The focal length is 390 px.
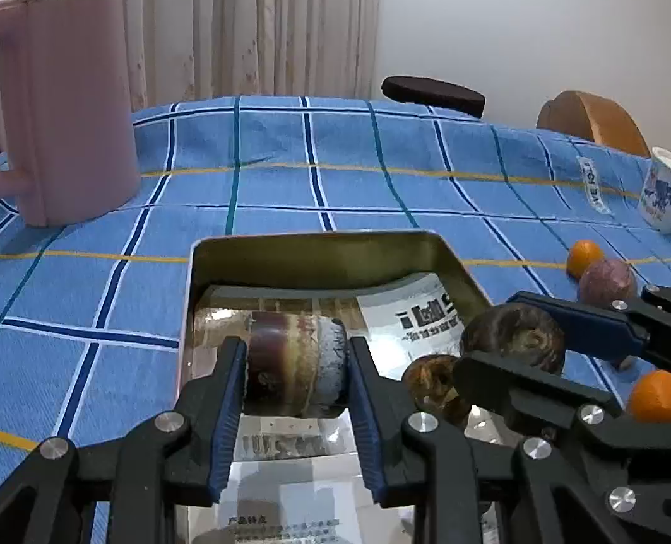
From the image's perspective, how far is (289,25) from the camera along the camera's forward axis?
1.471 metres

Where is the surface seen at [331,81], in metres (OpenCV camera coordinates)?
(-0.005, -1.075, 2.007)

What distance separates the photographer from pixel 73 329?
192 millimetres

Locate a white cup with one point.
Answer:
(666, 191)

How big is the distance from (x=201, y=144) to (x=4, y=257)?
0.241 meters

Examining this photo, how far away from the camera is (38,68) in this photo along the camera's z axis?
20.4 centimetres

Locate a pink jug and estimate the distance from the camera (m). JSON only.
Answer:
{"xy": [54, 98], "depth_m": 0.225}

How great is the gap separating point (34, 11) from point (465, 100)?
2113mm

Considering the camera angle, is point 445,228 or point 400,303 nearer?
point 400,303

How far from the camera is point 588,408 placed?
0.083 m

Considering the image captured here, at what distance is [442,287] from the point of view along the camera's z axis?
0.236 meters

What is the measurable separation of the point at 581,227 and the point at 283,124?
35.4 centimetres

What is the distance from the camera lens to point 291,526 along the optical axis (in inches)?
5.17

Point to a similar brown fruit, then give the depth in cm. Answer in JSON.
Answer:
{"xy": [432, 378], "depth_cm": 17.2}

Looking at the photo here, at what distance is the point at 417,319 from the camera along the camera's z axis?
23.2 cm

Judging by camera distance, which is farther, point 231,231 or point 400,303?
point 231,231

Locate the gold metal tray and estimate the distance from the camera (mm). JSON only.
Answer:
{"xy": [319, 248], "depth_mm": 226}

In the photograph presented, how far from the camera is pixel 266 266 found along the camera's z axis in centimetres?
22.8

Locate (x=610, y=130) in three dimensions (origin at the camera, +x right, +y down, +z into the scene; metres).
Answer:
(1.075, -0.511, 1.139)

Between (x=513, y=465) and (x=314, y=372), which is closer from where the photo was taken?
(x=513, y=465)

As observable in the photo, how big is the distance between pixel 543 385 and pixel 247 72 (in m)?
1.455
